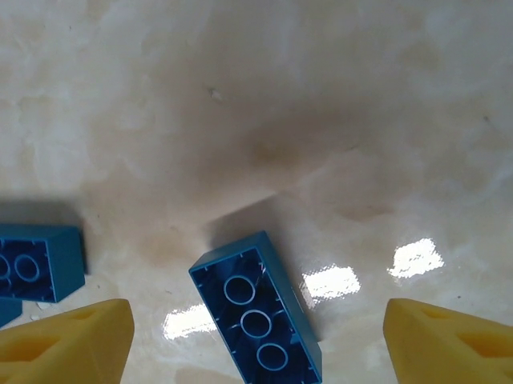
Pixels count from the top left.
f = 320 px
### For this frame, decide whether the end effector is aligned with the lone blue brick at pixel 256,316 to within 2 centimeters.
no

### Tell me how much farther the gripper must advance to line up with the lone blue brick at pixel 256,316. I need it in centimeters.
approx. 3.1 centimeters

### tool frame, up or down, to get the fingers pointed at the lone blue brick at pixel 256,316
down

